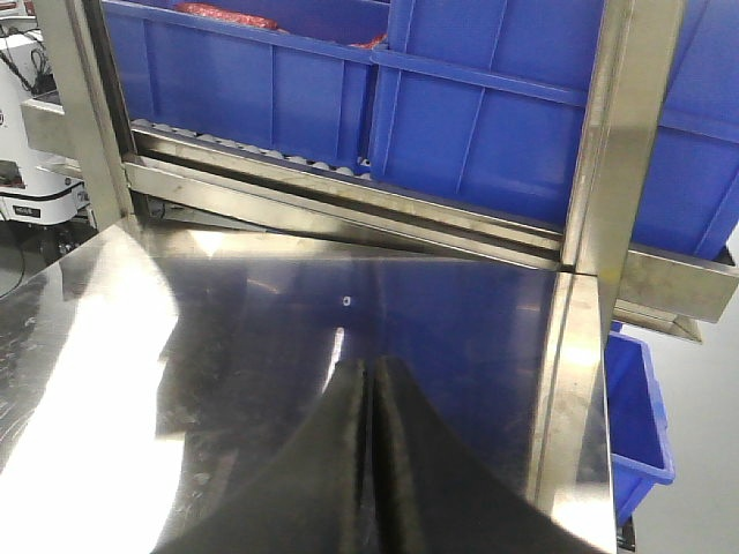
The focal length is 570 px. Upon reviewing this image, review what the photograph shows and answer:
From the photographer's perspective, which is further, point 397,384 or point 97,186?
point 97,186

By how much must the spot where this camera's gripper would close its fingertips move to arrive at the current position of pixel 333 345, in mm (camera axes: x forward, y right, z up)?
(417, -35, -53)

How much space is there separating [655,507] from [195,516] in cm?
109.6

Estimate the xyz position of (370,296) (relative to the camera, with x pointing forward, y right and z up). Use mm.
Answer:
(608, 0, -41)

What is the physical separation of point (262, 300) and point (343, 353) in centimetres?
12.2

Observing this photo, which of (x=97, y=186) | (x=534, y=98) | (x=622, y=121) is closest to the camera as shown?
(x=622, y=121)

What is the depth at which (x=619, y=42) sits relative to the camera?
0.518m

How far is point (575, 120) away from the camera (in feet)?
2.135

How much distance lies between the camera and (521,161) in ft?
2.286

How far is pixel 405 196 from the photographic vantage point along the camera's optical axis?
716mm

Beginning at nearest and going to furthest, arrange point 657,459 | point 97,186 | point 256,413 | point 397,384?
point 397,384
point 256,413
point 97,186
point 657,459

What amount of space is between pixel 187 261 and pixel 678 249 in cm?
58.1

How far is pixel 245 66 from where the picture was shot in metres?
0.779

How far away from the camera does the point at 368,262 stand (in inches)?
26.26

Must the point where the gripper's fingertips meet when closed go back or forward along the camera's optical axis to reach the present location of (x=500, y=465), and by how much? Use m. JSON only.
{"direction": "forward", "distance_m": 0.301}

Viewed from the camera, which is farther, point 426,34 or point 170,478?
point 426,34

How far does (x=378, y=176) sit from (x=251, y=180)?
171 mm

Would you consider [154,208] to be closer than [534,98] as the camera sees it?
No

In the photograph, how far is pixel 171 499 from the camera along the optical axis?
0.398 meters

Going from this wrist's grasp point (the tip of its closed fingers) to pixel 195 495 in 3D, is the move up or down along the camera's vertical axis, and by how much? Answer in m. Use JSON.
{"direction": "down", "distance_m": 0.136}

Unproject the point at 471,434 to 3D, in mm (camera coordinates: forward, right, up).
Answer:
(447, 79, -138)

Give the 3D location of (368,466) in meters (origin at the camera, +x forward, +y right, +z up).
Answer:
(0.122, 0.000, -0.045)

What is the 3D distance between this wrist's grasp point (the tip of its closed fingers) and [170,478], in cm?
35.0

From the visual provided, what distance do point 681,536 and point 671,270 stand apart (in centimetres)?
74.1

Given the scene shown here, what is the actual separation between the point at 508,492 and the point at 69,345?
0.555 m

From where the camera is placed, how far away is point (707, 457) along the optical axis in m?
1.305

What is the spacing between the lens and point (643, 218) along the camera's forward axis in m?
0.685
